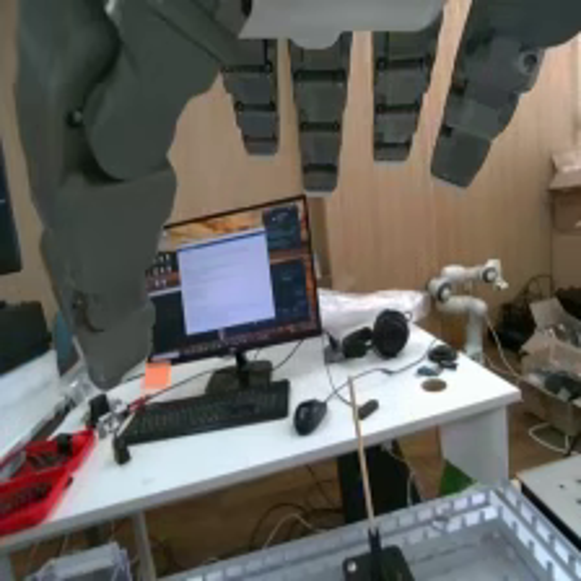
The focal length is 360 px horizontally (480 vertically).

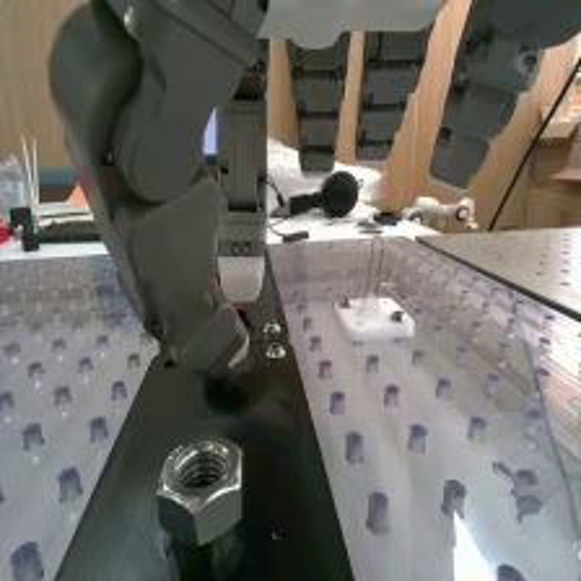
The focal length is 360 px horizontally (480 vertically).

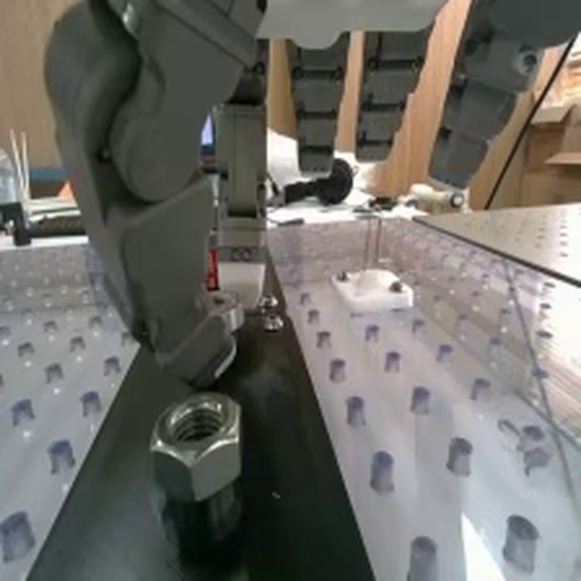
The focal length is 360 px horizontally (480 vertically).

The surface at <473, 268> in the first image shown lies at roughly 2.575 metres from the camera.
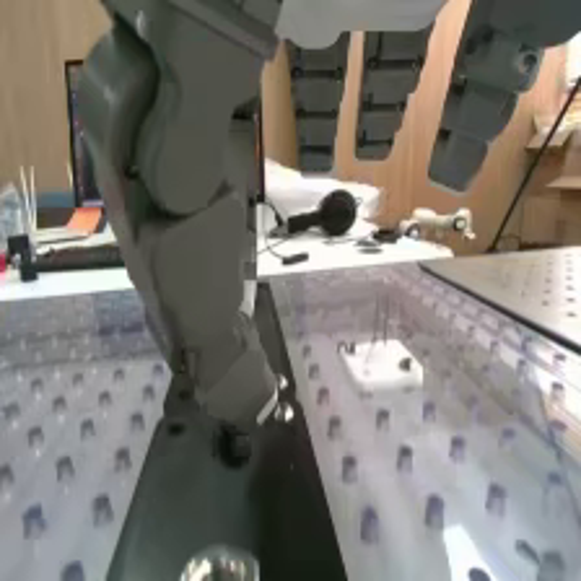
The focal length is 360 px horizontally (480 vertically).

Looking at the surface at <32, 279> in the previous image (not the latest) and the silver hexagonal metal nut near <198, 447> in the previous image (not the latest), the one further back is the surface at <32, 279> in the previous image (not the latest).
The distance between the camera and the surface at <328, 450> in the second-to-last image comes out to 0.097 metres.
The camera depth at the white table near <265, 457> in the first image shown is 0.732 metres.
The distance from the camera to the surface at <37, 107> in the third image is 2.257 metres.
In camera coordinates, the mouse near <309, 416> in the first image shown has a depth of 0.788 metres.
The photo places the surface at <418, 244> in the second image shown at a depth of 0.400 metres.
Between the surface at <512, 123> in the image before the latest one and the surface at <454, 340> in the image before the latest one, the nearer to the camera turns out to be the surface at <454, 340> in the image before the latest one.
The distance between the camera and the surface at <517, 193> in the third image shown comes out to 2.864 metres.
